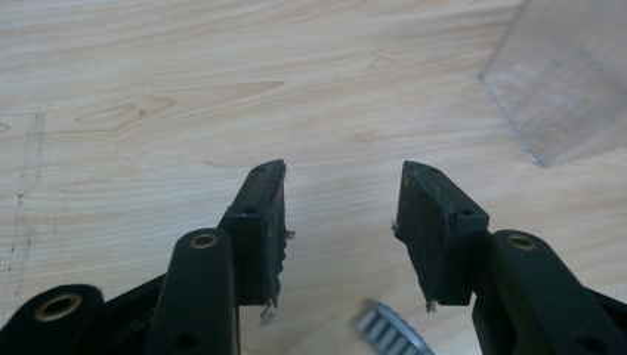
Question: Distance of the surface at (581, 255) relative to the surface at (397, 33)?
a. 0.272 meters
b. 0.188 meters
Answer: b. 0.188 meters

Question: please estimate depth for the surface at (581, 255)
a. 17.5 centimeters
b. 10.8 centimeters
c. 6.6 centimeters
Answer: a. 17.5 centimeters

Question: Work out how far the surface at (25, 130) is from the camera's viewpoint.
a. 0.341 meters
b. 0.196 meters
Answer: b. 0.196 meters

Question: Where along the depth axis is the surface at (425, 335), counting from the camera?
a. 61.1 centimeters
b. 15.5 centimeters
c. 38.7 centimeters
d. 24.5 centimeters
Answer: b. 15.5 centimeters

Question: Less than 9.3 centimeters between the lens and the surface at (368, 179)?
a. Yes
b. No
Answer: b. No

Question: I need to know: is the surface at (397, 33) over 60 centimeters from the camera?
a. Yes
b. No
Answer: b. No

